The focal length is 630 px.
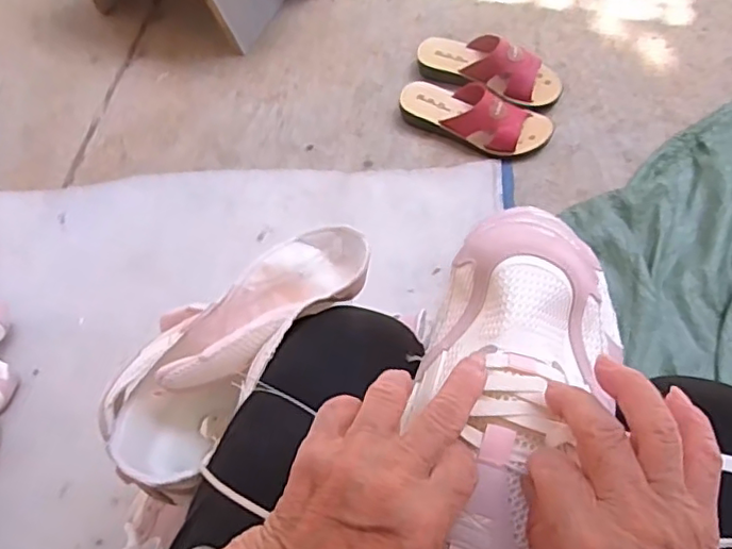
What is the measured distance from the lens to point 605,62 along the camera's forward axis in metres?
0.995

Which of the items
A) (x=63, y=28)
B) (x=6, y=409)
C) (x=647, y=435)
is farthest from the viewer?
(x=63, y=28)

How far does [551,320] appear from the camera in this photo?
347mm

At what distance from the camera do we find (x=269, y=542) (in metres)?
0.266

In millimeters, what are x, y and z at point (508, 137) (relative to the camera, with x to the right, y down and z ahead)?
(201, -192, 869)

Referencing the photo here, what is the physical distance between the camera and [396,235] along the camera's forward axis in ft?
2.977

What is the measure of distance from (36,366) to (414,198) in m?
0.561

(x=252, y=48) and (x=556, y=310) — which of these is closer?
(x=556, y=310)

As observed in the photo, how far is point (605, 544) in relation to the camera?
0.771ft

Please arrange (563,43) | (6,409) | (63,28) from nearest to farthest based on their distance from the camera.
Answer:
(6,409) → (563,43) → (63,28)

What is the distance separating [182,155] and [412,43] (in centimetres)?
42.4

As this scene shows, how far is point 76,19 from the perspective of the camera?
1.133 meters

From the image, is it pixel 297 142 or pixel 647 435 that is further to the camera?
pixel 297 142

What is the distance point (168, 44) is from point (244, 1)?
16.7 cm

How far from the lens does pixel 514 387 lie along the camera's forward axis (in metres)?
0.318

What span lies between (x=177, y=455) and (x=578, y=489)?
35.3cm

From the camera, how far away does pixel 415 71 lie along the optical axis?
1.011 m

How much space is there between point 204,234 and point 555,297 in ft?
2.238

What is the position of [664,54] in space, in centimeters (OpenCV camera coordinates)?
(48.8, -35.9, 99.1)

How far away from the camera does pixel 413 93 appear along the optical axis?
945 millimetres

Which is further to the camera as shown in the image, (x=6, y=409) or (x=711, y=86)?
(x=711, y=86)

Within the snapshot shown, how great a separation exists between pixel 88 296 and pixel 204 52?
18.48 inches

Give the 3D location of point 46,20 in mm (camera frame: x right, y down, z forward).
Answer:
(-558, -446, 1138)
